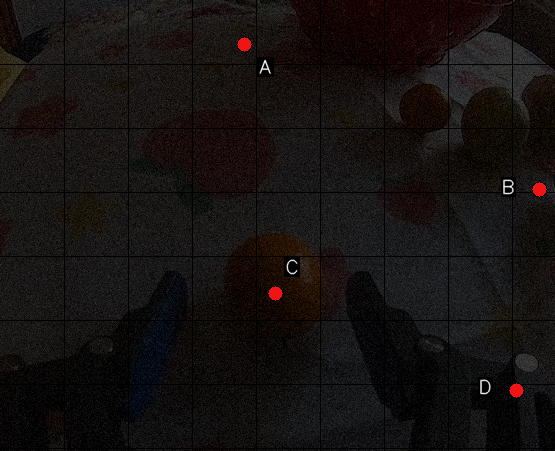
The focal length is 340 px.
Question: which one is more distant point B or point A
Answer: point A

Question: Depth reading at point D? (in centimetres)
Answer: 5.5

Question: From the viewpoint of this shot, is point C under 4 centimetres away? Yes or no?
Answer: No.

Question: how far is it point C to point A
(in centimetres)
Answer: 25.0

